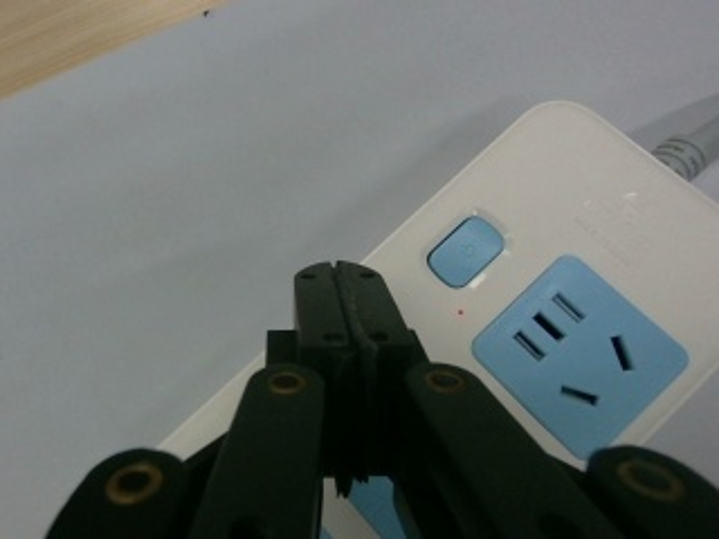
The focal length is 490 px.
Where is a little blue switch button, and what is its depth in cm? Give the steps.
Pixel: (468, 250)
Endpoints: (439, 277), (492, 225)
Size in pixels = sqrt((492 - 439)**2 + (277 - 225)**2) = 74 px
True size ~ 1.8 cm
Distance = focal length * true size / size in pixels = 490 * 1.8 / 74 = 11.9 cm
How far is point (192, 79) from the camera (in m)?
0.18
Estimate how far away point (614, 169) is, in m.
0.12
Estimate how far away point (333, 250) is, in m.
0.15
